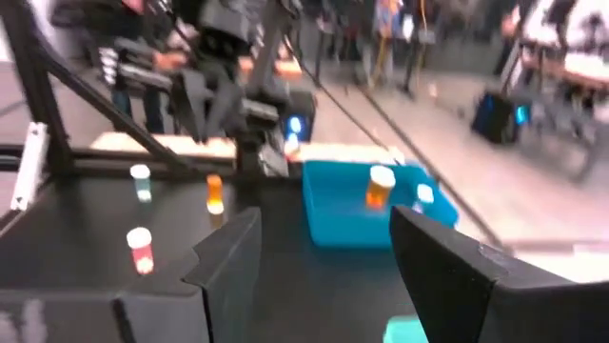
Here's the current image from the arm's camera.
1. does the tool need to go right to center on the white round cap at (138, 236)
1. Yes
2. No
2
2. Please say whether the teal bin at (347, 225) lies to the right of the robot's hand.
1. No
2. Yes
2
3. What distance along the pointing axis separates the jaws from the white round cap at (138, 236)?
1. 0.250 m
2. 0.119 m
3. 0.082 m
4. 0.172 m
1
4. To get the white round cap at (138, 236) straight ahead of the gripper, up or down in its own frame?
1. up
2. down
2
